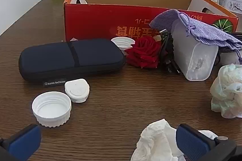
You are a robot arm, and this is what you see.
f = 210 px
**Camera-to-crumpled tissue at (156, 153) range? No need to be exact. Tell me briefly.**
It's about 0.16m away.

